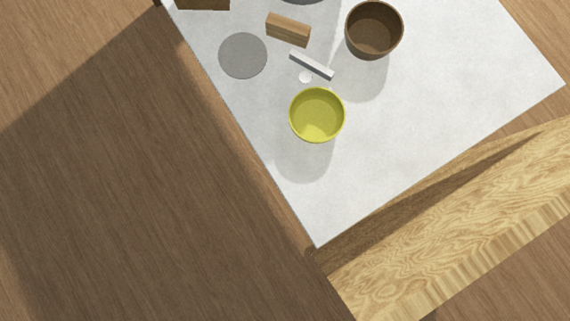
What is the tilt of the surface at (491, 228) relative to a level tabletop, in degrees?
90
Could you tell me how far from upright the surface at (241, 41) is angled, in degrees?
90
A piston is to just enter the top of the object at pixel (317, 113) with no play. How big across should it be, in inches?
4
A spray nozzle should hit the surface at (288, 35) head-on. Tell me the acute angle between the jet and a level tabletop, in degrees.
1
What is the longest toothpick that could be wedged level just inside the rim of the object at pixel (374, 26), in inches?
4
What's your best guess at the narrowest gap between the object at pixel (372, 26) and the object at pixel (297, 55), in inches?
2
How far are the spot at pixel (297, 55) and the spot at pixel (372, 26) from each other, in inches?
6
